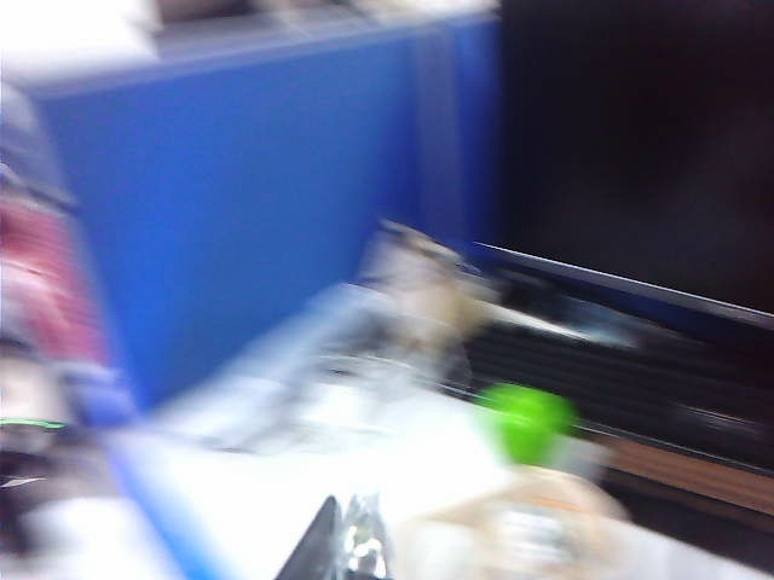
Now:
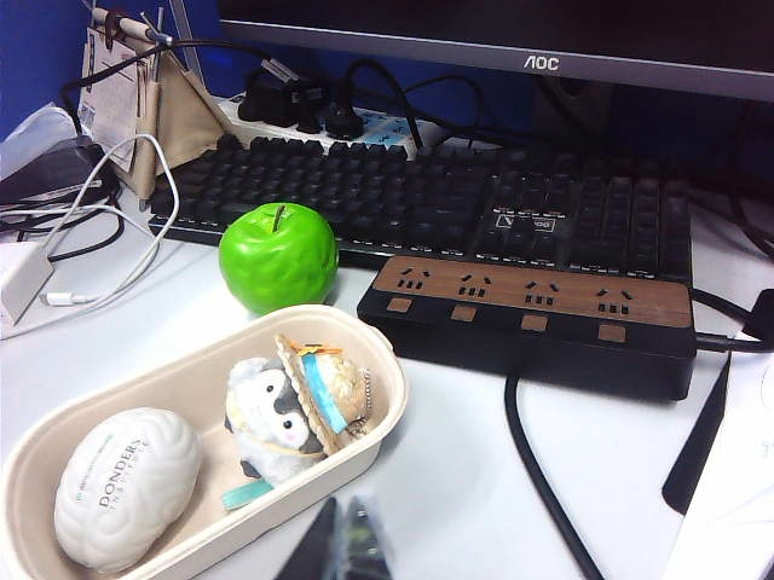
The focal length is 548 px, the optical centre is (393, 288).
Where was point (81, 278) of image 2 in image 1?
[401, 421]
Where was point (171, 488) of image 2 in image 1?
out of view
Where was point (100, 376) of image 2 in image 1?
[426, 497]
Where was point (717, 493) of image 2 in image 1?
out of view
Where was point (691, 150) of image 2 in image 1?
out of view
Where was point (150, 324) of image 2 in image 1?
[452, 464]
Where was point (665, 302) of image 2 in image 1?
out of view
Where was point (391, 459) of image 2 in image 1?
out of view
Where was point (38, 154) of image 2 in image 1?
[370, 326]
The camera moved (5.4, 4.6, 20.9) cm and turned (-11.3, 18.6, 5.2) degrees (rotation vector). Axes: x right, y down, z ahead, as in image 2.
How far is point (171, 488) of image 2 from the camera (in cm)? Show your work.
In image 1: out of view, so can't triangulate
Estimated depth ≈ 25.5 cm
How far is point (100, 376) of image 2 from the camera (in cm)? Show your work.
In image 1: (426, 497)
Lens distortion: small
With the camera's turn undone = (426, 497) rotated by (11.3, -18.6, -5.2) degrees = (261, 388)
Disparity in x = 261 − 100 = 161 px
Pixels from centre = 261 − 393 = -132 px
Depth = (focal length × move right − pixels from centre × move ahead) / disparity = (548 × 5.4 − (-132) × 20.9) / 161 = (2959.2 − (-2758.8)) / 161 = 5718 / 161 = 35.5 cm
